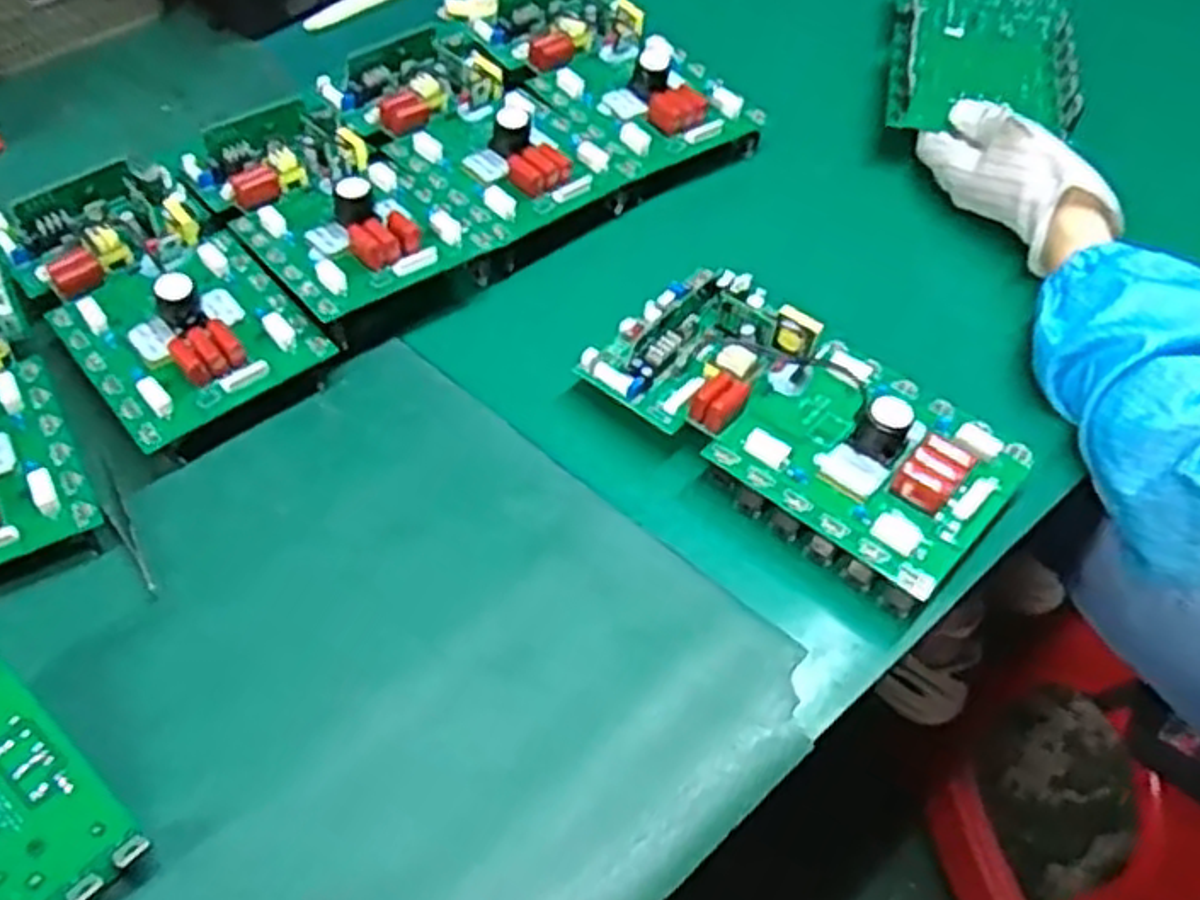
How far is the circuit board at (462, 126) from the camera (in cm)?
68.0
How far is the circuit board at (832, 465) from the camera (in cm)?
55.3
